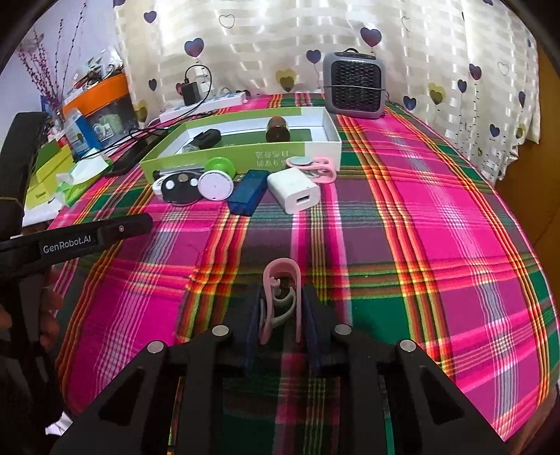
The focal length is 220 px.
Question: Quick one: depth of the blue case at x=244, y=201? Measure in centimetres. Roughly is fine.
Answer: Roughly 17 cm from the viewpoint.

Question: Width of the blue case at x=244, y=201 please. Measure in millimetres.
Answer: My estimate is 25 mm.

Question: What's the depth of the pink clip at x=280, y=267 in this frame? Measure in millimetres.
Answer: The depth is 123 mm.

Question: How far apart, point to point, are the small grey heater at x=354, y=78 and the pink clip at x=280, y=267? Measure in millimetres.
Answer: About 363 mm apart.

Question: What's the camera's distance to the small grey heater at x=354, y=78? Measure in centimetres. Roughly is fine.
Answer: 29 cm or so.

